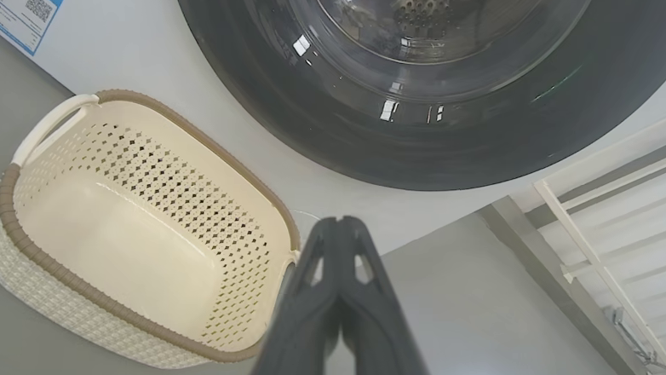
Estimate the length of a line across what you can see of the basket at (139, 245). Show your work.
Physical size ≈ 24.0 cm
Opposite edges: (90, 340), (200, 132)
Apparent size = sqrt((200 - 90)^2 + (340 - 132)^2) = 235 px
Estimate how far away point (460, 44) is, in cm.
44.1
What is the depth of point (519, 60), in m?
0.415
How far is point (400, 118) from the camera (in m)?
0.452
